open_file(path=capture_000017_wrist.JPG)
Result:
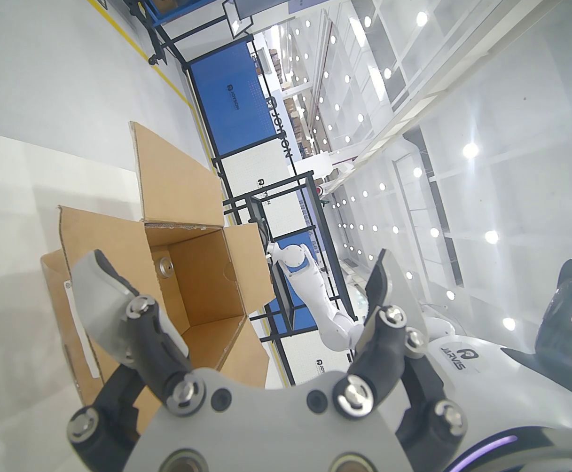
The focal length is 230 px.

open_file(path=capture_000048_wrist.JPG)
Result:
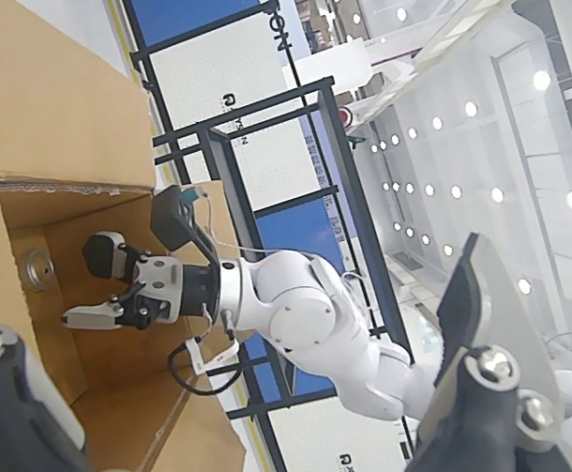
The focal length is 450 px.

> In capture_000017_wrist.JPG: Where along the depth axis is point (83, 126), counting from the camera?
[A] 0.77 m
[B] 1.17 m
[B]
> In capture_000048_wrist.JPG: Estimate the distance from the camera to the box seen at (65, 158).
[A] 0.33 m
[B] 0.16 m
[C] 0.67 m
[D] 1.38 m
[A]
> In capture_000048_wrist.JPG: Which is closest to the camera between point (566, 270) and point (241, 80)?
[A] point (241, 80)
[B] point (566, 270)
[A]
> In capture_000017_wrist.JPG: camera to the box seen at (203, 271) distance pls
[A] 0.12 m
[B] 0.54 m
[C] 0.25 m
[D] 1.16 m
[B]
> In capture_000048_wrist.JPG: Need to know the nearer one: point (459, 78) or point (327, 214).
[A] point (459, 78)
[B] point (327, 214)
[B]
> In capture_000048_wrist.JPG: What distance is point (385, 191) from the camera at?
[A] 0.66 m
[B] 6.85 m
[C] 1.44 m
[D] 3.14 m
[B]
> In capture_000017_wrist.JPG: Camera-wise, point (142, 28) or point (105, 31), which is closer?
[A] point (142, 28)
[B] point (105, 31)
[B]
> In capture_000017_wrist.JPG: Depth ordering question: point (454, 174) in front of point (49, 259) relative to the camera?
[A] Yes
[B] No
[B]
